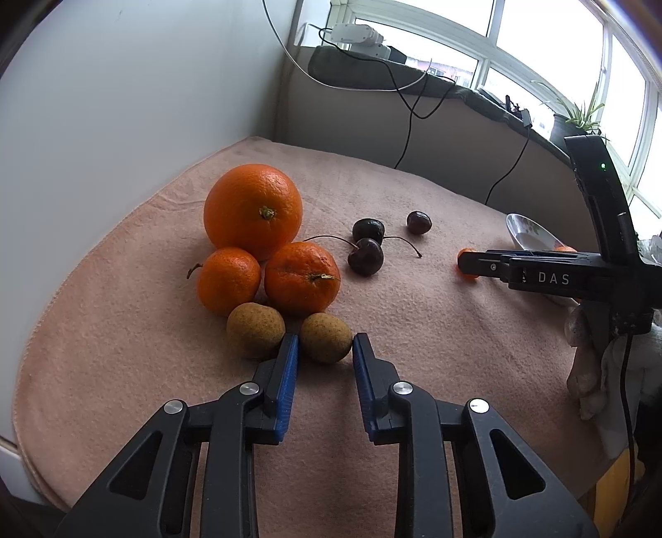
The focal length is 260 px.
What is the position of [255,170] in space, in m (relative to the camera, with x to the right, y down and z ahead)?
(-0.041, -0.061, 0.135)

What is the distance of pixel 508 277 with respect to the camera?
13.6cm

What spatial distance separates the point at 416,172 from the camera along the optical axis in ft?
1.584

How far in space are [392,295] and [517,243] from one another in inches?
7.01

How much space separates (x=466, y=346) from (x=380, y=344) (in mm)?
62

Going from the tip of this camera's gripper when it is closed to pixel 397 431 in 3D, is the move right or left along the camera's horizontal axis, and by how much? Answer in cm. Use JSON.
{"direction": "right", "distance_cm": 2.2}

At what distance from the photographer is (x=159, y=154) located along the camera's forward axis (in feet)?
0.577

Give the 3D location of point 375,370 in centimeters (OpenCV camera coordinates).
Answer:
(1.8, 3.5, 8.9)

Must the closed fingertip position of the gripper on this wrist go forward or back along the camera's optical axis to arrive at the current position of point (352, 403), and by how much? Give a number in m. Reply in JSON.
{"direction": "back", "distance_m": 0.022}

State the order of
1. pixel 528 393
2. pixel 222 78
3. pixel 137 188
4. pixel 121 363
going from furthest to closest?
pixel 222 78, pixel 137 188, pixel 528 393, pixel 121 363

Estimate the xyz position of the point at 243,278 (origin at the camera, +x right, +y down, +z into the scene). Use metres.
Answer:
(-0.040, 0.001, 0.118)

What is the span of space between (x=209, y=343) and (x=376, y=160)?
1.593 feet

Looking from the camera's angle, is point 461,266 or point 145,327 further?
point 461,266

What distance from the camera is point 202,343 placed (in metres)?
0.114

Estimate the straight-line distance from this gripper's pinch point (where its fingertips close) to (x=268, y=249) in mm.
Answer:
60

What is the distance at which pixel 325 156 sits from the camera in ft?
1.140

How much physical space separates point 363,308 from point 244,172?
10.8 centimetres

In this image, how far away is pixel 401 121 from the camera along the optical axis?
0.421 meters

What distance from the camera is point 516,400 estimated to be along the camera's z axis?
0.378ft

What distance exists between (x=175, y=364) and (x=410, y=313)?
14.0 cm

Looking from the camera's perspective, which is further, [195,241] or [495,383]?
[195,241]

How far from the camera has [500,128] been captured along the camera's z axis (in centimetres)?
38.1

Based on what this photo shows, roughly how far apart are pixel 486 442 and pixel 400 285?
0.435 ft

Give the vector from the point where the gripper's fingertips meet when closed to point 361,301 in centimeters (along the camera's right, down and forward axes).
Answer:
(2.3, -1.9, 2.7)

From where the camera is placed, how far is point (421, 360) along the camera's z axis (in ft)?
0.434

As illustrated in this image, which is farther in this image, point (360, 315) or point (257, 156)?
point (257, 156)

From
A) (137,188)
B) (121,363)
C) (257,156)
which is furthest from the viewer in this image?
(257,156)
